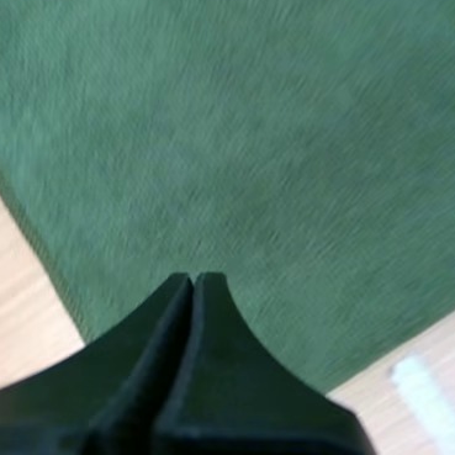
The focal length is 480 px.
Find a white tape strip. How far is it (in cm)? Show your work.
Position in the image: (421, 392)
Edges: (419, 422), (449, 402)
Size in the image = √((449 - 419)² + (422 - 402)²) = 36 px
Real size ≈ 1.1 cm
Depth = focal length × real size / size in the image = 480 × 1.1 / 36 = 14.7 cm
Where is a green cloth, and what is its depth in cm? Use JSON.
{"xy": [340, 85], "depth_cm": 14.3}
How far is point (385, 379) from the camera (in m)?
0.144
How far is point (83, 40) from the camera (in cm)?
15.8
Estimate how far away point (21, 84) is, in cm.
16.3
